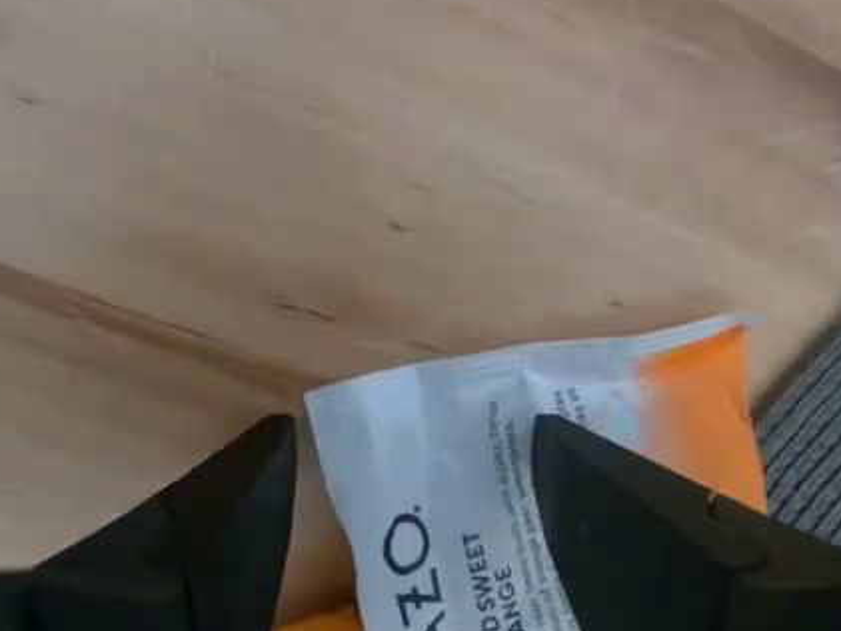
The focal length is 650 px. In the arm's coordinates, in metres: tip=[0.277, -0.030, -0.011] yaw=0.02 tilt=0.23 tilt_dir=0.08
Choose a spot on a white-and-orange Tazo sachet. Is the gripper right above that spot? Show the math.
White-and-orange Tazo sachet: pixel (512, 490)
Where the gripper would land: (416, 448)
Gap right in the picture: about 0.013 m
Gap up in the picture: about -0.003 m
Picture right, in the arm's axes = (cos(yaw), sin(yaw)) = (cos(0.02), sin(0.02)) = (1.000, 0.020)
Picture up, in the arm's axes = (-sin(yaw), cos(yaw)) = (-0.020, 1.000)
Move = gap right * picture right + gap up * picture up = 0.013 * (1.000, 0.020) + (-0.003) * (-0.020, 1.000) = (0.013, -0.003) m
Target = tip + move = (0.277, -0.030) + (0.013, -0.003) = (0.290, -0.033) m
Length of the move = sqrt(0.013^2 + (-0.003)^2) = 0.013 m
Lined up (within 0.02 m)? 0.013 < 0.02, so yes
